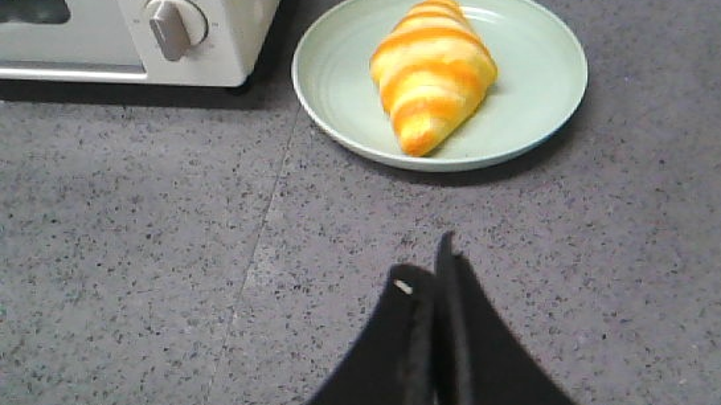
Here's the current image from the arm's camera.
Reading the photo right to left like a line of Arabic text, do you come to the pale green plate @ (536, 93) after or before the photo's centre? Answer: before
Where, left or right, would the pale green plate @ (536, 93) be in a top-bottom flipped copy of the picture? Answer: right
